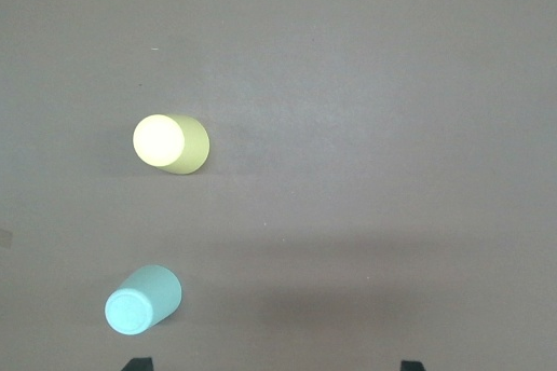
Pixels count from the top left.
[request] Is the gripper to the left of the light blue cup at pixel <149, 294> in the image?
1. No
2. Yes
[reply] 1.
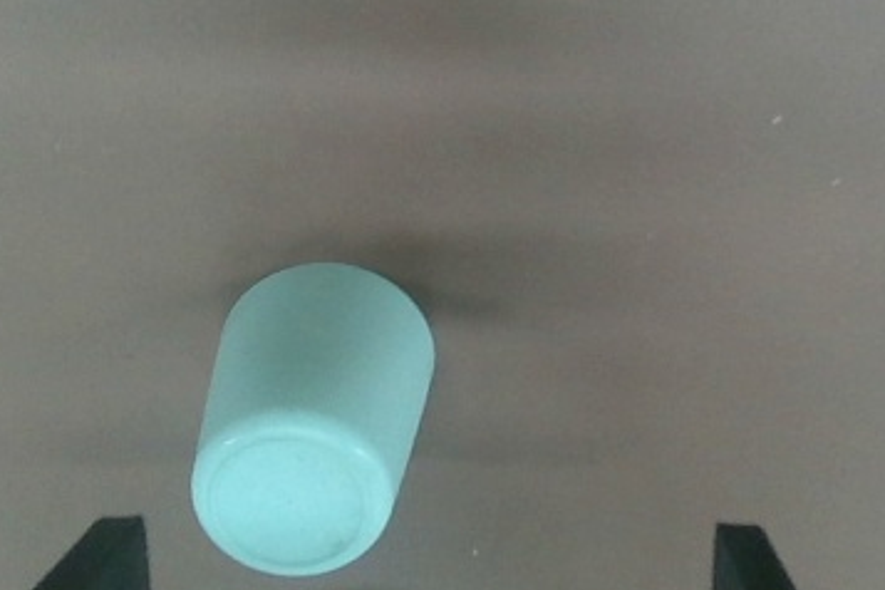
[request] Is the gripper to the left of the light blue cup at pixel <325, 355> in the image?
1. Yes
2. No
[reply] 2.
